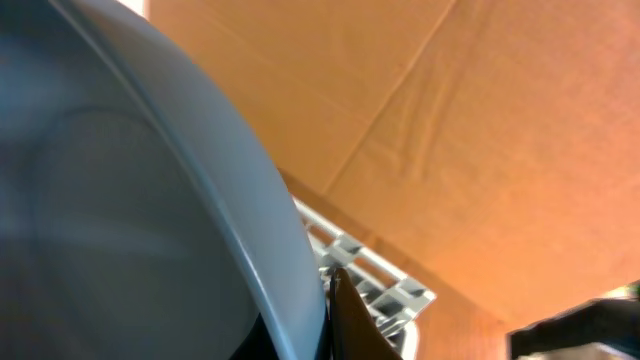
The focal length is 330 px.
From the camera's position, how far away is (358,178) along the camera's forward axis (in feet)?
1.710

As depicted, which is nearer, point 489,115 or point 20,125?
point 20,125

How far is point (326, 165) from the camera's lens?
53.2 centimetres

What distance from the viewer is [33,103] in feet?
0.399

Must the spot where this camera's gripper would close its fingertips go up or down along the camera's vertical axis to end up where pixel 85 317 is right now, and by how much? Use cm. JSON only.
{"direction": "down", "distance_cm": 2.6}

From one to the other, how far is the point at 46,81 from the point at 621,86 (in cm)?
46.5

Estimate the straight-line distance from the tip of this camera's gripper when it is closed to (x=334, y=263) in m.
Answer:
0.333

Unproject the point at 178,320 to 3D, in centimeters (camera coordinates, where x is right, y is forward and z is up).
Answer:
(-5.5, 12.8, -5.6)

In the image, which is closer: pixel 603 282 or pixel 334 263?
pixel 334 263

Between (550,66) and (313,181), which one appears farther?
(313,181)

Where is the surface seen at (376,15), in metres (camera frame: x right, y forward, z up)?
(0.071, 0.387, 0.195)

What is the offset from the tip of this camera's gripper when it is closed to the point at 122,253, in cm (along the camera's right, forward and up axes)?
(-7.9, 3.7, 0.4)

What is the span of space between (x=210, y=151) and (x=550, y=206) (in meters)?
0.491

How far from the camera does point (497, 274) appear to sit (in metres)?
0.513

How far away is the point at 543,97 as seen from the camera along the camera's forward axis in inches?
14.20

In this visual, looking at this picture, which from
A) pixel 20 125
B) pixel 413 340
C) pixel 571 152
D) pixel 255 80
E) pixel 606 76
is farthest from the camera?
pixel 255 80

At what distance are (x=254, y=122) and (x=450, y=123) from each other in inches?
12.09

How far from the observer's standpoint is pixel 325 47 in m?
0.432

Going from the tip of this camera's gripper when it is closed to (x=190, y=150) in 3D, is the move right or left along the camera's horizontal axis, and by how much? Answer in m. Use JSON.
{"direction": "left", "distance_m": 0.022}

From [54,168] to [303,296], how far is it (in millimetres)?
129

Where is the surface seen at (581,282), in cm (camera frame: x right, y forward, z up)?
(38.3, 46.5, -15.1)

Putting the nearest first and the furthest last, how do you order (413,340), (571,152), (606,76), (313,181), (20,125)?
(20,125)
(606,76)
(571,152)
(413,340)
(313,181)

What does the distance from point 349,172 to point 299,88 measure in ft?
0.497

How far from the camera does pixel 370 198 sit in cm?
53.2

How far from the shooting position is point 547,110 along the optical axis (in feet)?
1.201

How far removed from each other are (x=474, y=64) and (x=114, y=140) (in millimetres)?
379

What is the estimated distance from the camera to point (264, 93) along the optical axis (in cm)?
51.0
